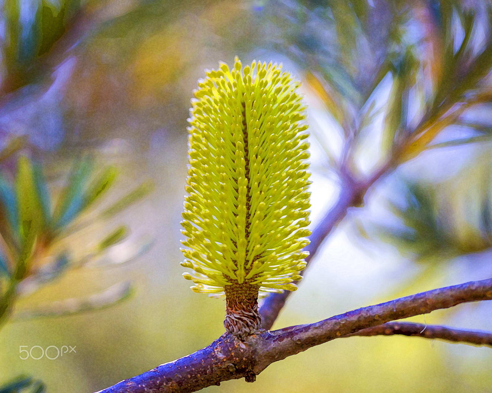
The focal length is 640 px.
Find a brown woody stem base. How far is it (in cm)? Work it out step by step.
Pixel: (242, 310)
Edges: (241, 283), (242, 339)
Span in pixels = √((242 - 241)² + (339 - 283)²) = 56 px
Real span ≈ 1.9 cm
Depth = focal length × real span / span in pixels = 640 × 1.9 / 56 = 21.7 cm
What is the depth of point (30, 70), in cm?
26.0
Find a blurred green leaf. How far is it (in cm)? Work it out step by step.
Pixel: (78, 303)
Edges: (12, 318), (132, 291)
Span in pixels = √((132 - 12)² + (318 - 291)²) = 123 px
Real span ≈ 4.9 cm
Depth = focal length × real span / span in pixels = 640 × 4.9 / 123 = 25.5 cm
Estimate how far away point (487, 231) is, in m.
0.381
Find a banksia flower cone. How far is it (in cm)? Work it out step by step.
Pixel: (246, 189)
Edges: (242, 337), (254, 62)
Span in pixels = √((254 - 242)² + (337 - 62)²) = 275 px
Real span ≈ 9.5 cm
Depth = focal length × real span / span in pixels = 640 × 9.5 / 275 = 22.1 cm
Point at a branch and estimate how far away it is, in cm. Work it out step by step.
Pixel: (322, 232)
Edges: (263, 326), (390, 161)
Span in pixels = √((390 - 263)² + (326 - 161)²) = 208 px
Real span ≈ 10.1 cm
Depth = focal length × real span / span in pixels = 640 × 10.1 / 208 = 31.1 cm
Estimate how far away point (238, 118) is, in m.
0.216
